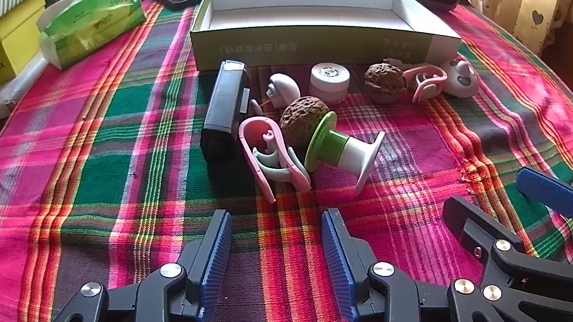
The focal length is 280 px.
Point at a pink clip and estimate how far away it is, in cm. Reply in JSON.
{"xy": [260, 133], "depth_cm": 15.0}
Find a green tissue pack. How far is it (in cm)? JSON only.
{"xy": [109, 11], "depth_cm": 25.3}
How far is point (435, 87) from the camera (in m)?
0.18
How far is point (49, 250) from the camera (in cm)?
10.9
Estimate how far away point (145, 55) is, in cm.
24.2
